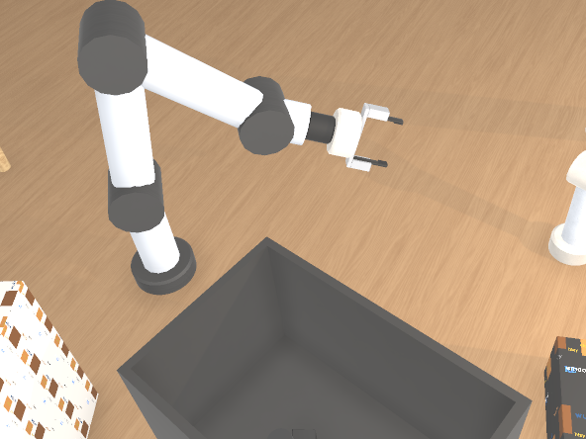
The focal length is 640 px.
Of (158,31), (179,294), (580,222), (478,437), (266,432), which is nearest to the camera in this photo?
(478,437)

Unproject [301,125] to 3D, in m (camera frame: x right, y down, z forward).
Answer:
(0.012, -0.144, 0.967)

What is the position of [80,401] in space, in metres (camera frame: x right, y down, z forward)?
(-0.305, 0.262, 0.905)

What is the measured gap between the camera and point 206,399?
35.80 inches

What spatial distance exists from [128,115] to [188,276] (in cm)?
34.5

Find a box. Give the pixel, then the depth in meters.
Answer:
(7, 384), 0.716 meters

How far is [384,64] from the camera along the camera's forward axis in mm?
1488

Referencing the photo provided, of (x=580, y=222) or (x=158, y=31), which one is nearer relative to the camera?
(x=580, y=222)

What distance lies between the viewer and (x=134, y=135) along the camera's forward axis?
87.1 cm

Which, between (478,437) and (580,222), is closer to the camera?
(478,437)

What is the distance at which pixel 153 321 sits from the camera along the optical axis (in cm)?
105.3

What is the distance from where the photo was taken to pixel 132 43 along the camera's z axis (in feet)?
2.48

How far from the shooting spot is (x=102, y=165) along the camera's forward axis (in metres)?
1.34

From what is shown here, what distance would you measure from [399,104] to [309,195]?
32.7 cm

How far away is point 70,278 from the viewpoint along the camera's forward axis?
1136 millimetres

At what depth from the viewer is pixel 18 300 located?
74.8 centimetres

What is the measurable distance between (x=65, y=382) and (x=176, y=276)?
27.0 cm

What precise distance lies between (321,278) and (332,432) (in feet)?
0.79
